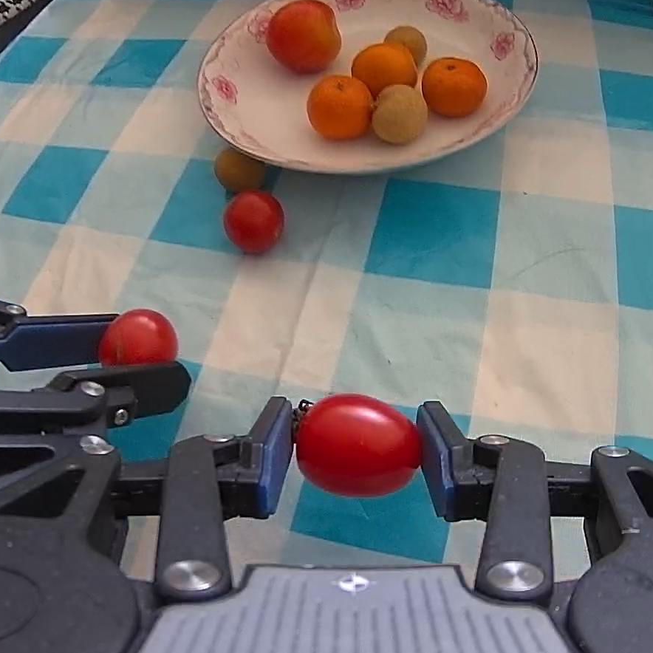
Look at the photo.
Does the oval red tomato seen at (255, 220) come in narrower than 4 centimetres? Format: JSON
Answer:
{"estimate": true}
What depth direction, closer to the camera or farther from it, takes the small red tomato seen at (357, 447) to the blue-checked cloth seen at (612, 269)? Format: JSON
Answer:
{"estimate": "farther"}
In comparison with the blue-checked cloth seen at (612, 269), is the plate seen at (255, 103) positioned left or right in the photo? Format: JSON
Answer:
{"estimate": "left"}
